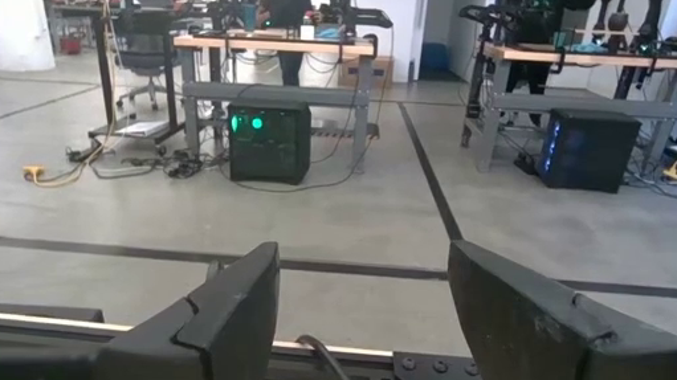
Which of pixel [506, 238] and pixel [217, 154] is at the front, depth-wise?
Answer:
pixel [506, 238]
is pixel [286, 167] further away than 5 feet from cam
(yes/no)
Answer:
yes
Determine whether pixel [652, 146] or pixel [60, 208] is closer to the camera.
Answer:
pixel [60, 208]
